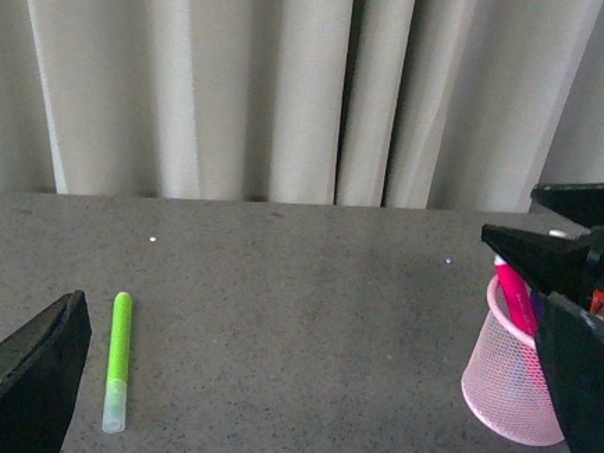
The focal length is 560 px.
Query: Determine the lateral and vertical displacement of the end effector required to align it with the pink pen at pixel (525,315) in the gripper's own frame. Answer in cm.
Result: Go 16.2 centimetres to the right and 17.0 centimetres down.
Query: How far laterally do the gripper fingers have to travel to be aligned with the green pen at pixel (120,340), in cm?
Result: Best guess: 12.0 centimetres to the left.
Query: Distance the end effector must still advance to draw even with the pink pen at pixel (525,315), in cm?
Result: 19.0 centimetres along the approach axis.
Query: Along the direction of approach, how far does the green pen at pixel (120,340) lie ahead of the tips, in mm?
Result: 256 millimetres more.
